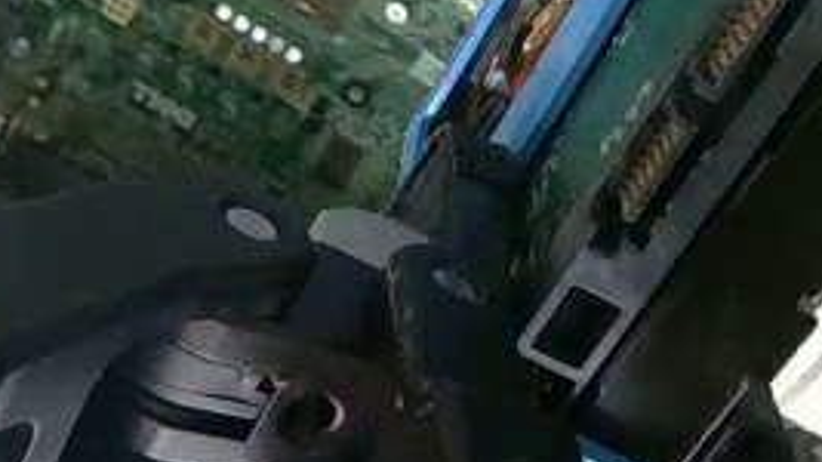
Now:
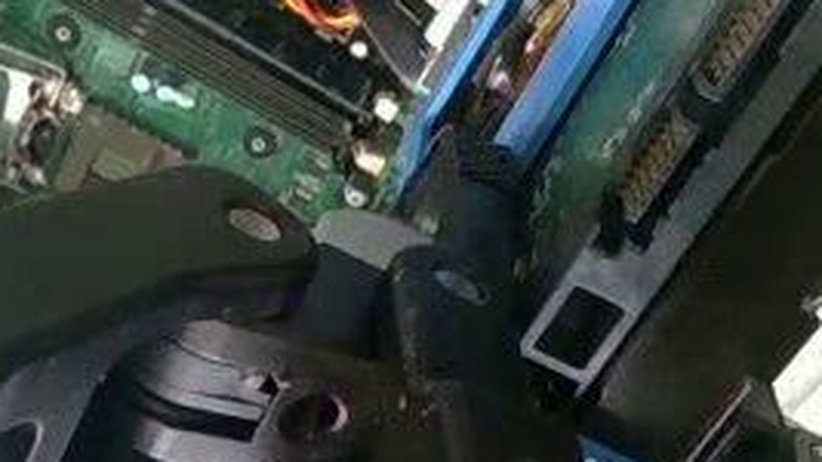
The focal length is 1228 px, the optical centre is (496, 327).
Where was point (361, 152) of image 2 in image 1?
out of view
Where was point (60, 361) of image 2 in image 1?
on the gripper
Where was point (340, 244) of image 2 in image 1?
on the gripper
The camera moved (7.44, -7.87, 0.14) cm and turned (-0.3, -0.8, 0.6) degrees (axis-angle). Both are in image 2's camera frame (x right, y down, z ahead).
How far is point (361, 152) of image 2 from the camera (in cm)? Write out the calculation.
Same point in image 1: out of view, so can't triangulate
Depth ≈ 41.1 cm
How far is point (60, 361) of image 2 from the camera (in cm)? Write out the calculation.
Same point in image 1: it moves with the camera, so can't triangulate
Depth ≈ 8.8 cm
